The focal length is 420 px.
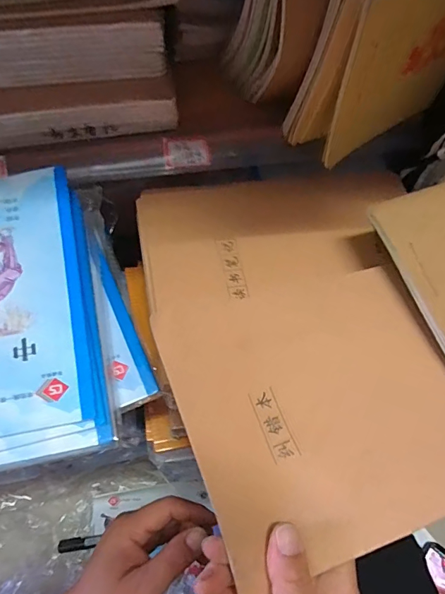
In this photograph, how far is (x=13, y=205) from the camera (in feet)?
1.07

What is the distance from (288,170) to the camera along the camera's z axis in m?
0.46

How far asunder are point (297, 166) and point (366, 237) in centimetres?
11.8

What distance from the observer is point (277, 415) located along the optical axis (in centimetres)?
27.0

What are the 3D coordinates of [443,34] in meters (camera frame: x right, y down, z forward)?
(0.158, -0.183, 0.338)

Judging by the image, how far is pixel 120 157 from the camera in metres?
0.39

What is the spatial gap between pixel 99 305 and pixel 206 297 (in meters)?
0.08

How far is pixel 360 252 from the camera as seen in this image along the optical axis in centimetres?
37.1

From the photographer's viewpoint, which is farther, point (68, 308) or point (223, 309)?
point (223, 309)

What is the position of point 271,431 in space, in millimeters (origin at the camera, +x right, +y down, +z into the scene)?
(32, 89, 262)

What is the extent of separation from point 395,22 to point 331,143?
0.09 meters

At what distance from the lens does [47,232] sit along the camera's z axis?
31.6 centimetres

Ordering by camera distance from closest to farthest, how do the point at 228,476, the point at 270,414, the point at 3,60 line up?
the point at 228,476, the point at 270,414, the point at 3,60

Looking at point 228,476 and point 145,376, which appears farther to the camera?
point 145,376

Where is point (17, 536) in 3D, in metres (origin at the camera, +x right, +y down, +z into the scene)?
(-0.308, 0.360, 0.566)

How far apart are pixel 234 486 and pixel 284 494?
32 mm

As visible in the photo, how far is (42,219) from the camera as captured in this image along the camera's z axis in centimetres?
32.1

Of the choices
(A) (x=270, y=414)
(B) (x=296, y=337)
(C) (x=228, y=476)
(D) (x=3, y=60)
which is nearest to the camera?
(C) (x=228, y=476)

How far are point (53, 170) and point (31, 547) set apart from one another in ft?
1.79

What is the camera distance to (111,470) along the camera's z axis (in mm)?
610

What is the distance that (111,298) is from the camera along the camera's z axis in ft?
1.08

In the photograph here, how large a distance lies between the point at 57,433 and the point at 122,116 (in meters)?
0.25

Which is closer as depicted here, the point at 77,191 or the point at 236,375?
the point at 236,375
